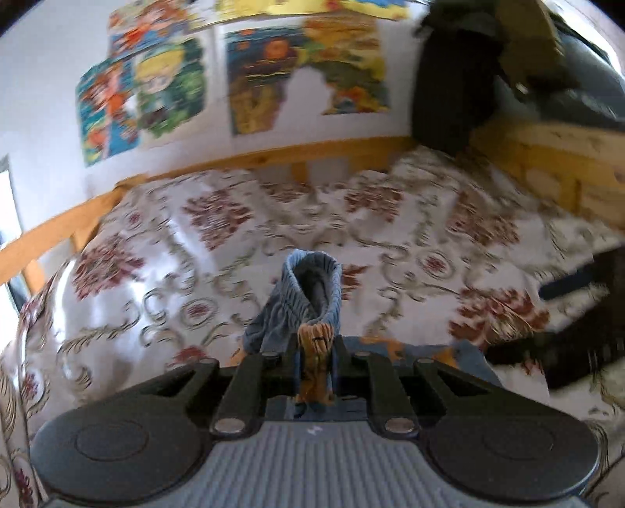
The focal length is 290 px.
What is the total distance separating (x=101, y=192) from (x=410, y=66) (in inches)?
46.23

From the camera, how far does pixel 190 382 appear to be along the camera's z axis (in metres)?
0.07

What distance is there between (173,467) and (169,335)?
361 millimetres

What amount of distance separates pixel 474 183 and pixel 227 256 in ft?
1.95

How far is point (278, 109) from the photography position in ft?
2.63

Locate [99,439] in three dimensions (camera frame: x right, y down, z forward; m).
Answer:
(-0.048, 0.038, 0.043)

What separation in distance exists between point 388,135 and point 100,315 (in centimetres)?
94.8

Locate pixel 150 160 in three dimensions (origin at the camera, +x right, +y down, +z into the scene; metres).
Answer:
(-0.539, -0.362, 0.790)

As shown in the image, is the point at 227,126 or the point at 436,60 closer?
the point at 436,60

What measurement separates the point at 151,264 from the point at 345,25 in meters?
0.92

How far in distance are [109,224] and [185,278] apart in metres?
0.25

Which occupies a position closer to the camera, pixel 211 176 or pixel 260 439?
pixel 260 439

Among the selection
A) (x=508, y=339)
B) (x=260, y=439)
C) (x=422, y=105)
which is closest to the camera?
(x=260, y=439)

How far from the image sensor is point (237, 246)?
1.844ft

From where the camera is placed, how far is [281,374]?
0.09m

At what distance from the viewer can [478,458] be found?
0.04 metres

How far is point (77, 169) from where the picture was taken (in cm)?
73.5

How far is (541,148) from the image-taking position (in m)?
0.49

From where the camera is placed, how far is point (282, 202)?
716mm

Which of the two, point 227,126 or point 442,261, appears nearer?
point 442,261

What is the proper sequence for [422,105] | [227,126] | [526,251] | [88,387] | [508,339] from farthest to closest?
[227,126] > [422,105] > [526,251] > [508,339] > [88,387]

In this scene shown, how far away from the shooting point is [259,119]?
0.81m

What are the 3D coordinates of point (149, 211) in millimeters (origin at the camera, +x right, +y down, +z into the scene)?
(-366, -132, 555)
